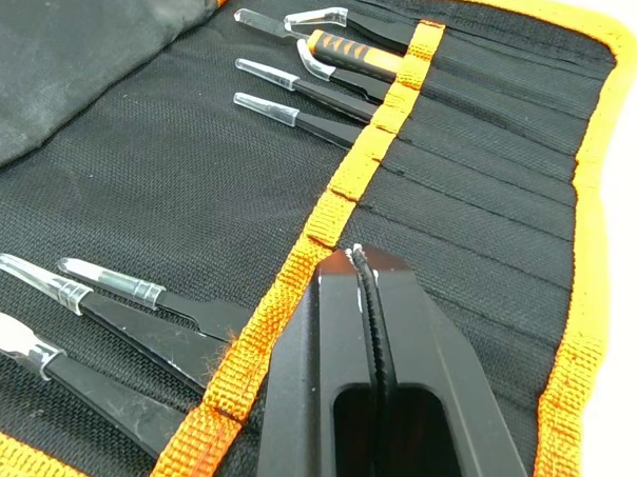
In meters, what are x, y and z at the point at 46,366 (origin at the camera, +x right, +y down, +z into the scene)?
(-0.060, 0.028, 0.089)

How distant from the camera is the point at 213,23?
0.174 m

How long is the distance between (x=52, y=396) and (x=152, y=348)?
0.023 metres

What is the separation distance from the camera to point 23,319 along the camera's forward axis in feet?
0.322

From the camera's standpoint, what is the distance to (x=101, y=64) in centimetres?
15.4

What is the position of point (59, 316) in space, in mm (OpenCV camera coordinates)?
(-63, 19, 99)

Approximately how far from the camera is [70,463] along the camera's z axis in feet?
0.269

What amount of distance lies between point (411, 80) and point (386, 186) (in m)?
0.056

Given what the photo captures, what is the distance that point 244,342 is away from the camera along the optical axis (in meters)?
0.095

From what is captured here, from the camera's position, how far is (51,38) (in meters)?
0.156

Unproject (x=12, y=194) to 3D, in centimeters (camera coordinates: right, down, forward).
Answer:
(-9.1, -1.3, 11.9)

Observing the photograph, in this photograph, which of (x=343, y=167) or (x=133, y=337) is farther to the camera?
(x=343, y=167)

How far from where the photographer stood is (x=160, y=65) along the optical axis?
0.161 meters

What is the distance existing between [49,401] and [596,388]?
12.2 centimetres

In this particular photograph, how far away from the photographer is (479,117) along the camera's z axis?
0.497ft

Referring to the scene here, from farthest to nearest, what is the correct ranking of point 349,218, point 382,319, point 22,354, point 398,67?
point 398,67 → point 349,218 → point 22,354 → point 382,319

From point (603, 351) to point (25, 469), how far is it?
12.9cm

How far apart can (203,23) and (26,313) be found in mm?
135

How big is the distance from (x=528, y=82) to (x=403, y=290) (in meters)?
0.129

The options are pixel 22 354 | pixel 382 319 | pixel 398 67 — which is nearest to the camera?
pixel 382 319

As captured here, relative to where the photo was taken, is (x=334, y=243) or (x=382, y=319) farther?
(x=334, y=243)

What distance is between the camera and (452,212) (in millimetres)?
119

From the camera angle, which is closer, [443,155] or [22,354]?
[22,354]
